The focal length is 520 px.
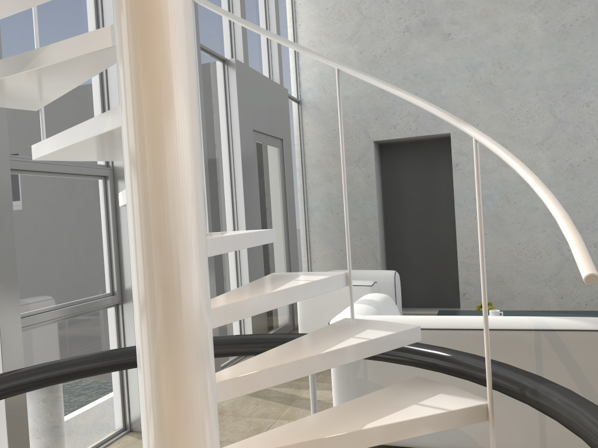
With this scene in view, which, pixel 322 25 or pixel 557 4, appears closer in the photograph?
pixel 557 4

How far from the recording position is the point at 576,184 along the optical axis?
18.3 ft

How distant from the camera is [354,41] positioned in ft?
20.7

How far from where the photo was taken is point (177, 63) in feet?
4.26

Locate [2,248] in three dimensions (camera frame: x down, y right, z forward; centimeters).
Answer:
(11, -132, 230)

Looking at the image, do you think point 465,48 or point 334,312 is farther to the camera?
point 465,48

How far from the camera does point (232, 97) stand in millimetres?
4668

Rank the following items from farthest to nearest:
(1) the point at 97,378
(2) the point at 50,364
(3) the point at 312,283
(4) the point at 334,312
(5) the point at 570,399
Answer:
(4) the point at 334,312 → (1) the point at 97,378 → (2) the point at 50,364 → (3) the point at 312,283 → (5) the point at 570,399

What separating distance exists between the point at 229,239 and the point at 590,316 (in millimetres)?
3132

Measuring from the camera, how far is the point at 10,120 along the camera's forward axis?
2.51 m

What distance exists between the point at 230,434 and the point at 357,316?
3.56ft

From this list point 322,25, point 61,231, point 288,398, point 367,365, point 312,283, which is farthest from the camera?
point 322,25

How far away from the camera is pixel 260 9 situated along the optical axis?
5.57m

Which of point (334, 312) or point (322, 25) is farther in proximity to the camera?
point (322, 25)

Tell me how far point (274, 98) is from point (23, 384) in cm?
404

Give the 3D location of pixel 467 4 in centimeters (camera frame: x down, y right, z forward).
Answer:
(-248, 191, 586)

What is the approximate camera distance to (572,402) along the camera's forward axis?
1.43 meters

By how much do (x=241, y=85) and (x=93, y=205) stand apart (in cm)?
219

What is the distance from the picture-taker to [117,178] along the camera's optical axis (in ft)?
10.3

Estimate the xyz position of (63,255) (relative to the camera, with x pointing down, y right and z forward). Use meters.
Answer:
(0.17, -1.26, 2.78)

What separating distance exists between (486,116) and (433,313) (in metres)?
2.35

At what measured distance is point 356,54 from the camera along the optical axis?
631cm

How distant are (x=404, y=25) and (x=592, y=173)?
2.67m
